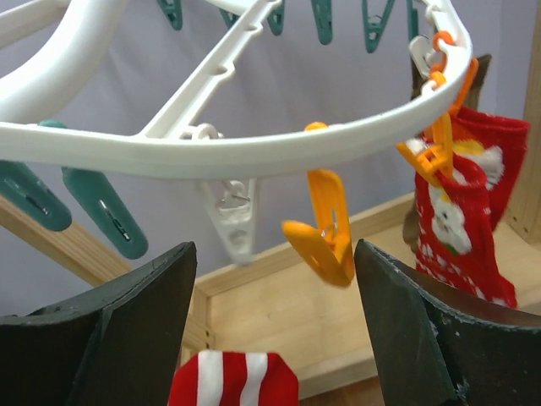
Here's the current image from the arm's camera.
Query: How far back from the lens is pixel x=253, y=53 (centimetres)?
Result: 46.2
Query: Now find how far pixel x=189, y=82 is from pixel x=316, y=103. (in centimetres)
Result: 41.3
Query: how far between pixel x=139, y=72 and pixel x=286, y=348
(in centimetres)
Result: 44.7
